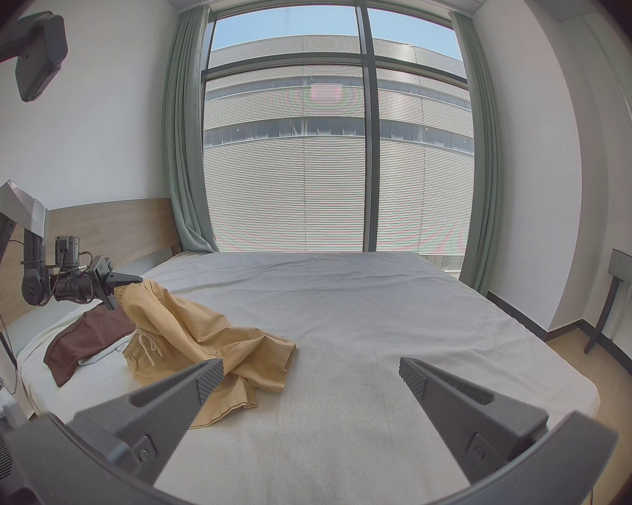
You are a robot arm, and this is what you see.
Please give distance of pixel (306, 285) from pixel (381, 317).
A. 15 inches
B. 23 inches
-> A. 15 inches
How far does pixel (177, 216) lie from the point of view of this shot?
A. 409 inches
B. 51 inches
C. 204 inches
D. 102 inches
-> B. 51 inches
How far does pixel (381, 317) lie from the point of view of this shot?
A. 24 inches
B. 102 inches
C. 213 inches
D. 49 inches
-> A. 24 inches
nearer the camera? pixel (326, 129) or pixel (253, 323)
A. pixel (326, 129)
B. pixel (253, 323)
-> B. pixel (253, 323)
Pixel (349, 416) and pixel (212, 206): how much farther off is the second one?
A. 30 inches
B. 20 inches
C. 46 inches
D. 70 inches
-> C. 46 inches
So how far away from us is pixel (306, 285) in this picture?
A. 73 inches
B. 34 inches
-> B. 34 inches
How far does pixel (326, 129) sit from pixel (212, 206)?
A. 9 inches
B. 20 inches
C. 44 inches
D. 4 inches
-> C. 44 inches
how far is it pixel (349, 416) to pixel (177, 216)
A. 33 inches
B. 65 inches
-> B. 65 inches
